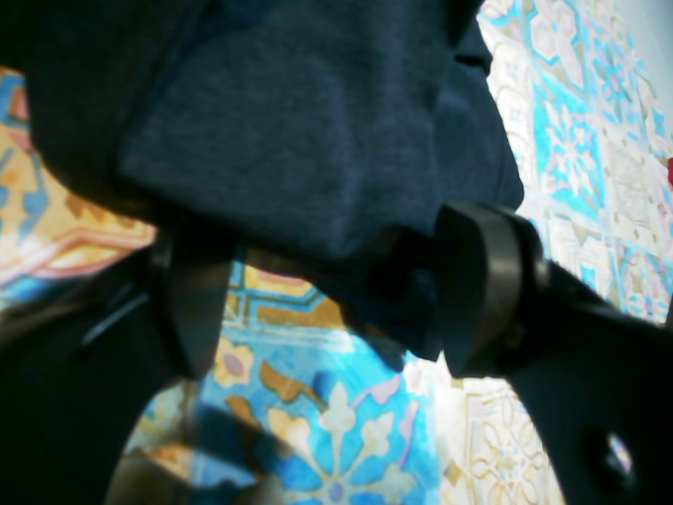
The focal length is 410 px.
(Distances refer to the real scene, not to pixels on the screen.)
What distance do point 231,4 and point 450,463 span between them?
17.0cm

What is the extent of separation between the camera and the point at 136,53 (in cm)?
9.3

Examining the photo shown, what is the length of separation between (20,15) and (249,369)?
102 mm

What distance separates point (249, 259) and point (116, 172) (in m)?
0.044

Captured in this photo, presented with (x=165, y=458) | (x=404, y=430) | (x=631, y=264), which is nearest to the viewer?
(x=165, y=458)

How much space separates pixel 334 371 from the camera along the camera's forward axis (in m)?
0.134

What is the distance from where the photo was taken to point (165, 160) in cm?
9.6

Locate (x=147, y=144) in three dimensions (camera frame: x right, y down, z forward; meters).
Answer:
(-0.043, -0.025, 0.095)

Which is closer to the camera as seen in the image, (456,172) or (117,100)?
(117,100)

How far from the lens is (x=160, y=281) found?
77 mm

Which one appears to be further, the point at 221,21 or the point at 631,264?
the point at 631,264

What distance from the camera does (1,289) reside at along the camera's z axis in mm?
88

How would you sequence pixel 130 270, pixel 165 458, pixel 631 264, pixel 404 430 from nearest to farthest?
pixel 130 270 < pixel 165 458 < pixel 404 430 < pixel 631 264

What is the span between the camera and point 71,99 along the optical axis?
0.308ft

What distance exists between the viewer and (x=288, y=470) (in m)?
0.121

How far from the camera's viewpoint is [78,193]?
0.324 ft

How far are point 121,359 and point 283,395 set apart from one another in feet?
0.198

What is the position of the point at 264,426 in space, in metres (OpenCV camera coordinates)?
(-0.021, 0.051, 0.120)

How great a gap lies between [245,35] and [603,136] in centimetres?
27.4

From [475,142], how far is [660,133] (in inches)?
11.33

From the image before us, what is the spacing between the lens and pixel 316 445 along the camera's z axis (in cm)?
12.7

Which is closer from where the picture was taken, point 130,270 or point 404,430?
point 130,270

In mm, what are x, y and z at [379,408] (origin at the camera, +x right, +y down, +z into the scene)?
(15, 54, 141)
